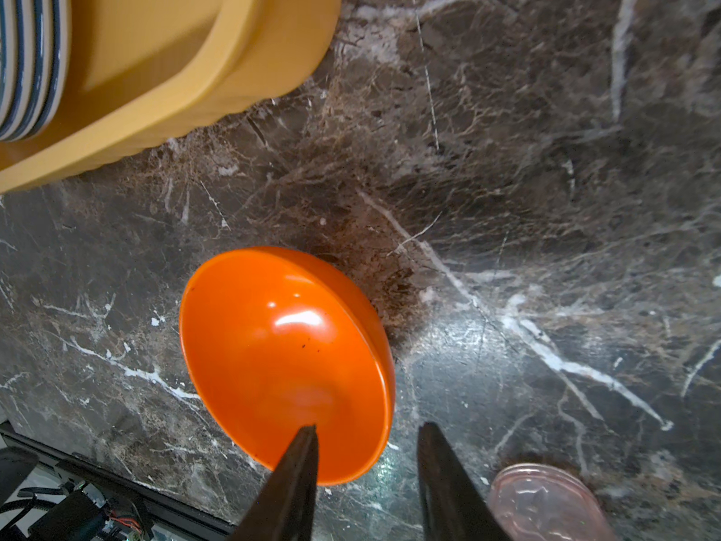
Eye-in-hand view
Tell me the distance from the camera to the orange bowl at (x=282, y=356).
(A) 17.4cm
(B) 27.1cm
A
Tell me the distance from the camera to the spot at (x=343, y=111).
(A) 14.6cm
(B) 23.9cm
A
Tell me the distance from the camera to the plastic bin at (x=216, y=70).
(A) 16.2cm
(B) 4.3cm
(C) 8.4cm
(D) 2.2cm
C
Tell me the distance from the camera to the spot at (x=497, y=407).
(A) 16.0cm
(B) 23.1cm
A
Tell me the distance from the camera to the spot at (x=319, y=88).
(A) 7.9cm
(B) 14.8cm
B
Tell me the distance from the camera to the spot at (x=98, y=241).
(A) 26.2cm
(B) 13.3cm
A
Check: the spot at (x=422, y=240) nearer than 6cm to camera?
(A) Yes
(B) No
B
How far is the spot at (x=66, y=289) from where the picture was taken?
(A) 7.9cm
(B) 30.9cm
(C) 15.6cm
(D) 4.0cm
B
